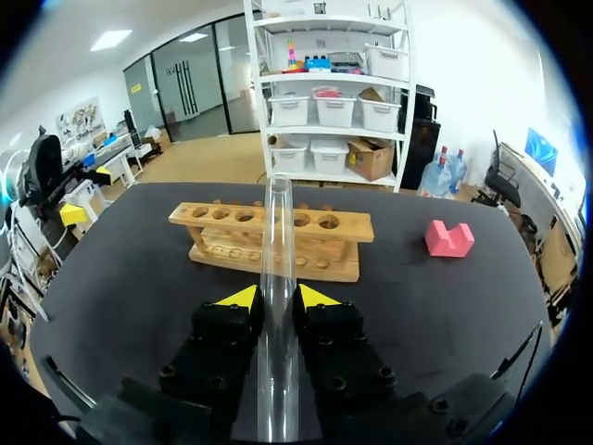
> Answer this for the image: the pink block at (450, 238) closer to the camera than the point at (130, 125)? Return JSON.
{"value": true}
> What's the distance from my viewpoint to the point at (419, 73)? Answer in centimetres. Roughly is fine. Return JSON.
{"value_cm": 112}
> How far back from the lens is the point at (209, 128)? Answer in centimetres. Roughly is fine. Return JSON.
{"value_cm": 334}
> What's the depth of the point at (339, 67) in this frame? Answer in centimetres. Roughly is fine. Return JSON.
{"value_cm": 109}
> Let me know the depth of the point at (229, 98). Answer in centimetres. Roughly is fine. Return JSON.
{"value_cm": 292}
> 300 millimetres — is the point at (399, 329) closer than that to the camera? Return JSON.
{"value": true}
